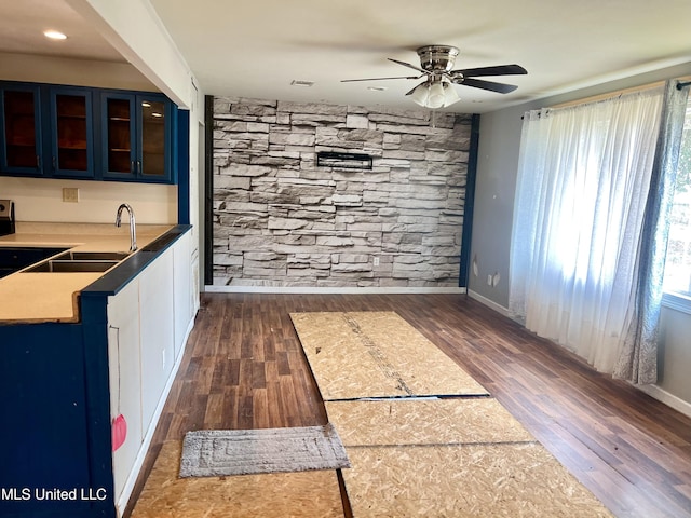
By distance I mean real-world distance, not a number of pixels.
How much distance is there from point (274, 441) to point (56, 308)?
134 cm

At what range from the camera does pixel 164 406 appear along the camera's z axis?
3096 mm

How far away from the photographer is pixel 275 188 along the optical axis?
20.2ft

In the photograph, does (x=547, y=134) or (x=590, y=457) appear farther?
(x=547, y=134)

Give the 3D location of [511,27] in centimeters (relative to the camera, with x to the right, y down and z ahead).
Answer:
(96, -135, 285)

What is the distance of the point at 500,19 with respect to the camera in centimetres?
273

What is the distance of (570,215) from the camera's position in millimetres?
4418

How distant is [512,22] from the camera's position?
2760mm

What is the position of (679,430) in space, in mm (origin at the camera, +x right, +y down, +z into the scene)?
(2106, 1078, 3094)

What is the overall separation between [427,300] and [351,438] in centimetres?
376

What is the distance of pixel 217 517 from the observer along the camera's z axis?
2100mm

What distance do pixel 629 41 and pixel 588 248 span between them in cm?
174

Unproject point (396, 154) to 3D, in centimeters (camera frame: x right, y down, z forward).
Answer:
(67, -136, 639)

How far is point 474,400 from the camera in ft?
11.0

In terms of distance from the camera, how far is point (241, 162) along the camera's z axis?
19.7ft

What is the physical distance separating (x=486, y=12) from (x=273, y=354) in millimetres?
2932

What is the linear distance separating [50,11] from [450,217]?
5.00 m

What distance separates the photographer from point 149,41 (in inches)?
108

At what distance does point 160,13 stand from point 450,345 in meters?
3.47

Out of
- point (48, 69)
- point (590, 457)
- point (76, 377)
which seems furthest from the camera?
point (48, 69)

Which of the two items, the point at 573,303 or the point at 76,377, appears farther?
the point at 573,303

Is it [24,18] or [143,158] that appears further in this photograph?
[143,158]

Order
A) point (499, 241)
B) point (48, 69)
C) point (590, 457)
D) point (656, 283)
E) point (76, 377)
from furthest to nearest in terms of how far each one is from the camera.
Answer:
point (499, 241) → point (48, 69) → point (656, 283) → point (590, 457) → point (76, 377)
